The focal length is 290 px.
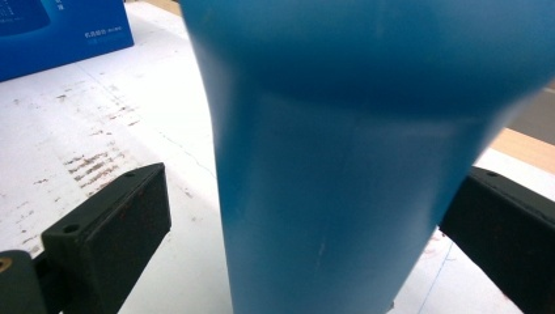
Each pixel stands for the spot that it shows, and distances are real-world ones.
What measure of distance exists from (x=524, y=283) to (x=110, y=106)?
33.3 centimetres

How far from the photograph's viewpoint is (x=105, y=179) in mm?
217

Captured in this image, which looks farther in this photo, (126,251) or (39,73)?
(39,73)

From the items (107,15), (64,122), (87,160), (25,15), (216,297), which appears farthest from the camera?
(107,15)

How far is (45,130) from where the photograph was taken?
26.0cm

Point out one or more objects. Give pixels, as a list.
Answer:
- blue plastic bottle [354, 164]

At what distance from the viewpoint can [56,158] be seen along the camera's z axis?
0.763 ft

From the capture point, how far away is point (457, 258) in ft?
0.585

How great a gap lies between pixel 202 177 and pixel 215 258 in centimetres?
7.1

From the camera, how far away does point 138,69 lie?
14.02 inches

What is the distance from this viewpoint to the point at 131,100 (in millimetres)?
304

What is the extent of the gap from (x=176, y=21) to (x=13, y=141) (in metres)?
0.344

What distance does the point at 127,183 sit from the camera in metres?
0.077

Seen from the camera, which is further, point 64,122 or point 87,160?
point 64,122

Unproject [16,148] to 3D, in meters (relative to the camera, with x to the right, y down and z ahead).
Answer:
(-0.222, -0.007, 0.241)

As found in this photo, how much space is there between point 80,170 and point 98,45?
235 mm

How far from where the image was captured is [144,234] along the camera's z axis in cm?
7.9

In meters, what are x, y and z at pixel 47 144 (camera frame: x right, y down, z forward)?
(-0.200, -0.010, 0.246)
